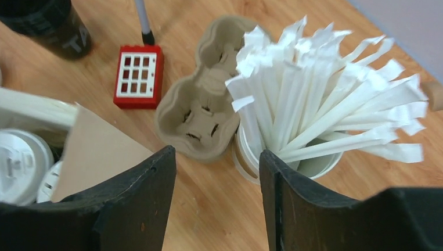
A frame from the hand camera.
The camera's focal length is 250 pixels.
How far back from the lens is the point at (119, 207) in millimetres?
Answer: 74 millimeters.
Distance, the point at (149, 219) to the pulp tray at (201, 104) in millimetres?
Answer: 278 millimeters.
Please report the distance between the lens and the pulp tray at (201, 104). I need it in millimetres.
Answer: 369 millimeters.
Kindly provide the distance between the point at (119, 207) and the point at (120, 96). I need it in millimetres.
Answer: 329 millimeters.
In terms of depth, which comes first from the camera: the point at (147, 26) or the point at (149, 219)?
Answer: The point at (149, 219).
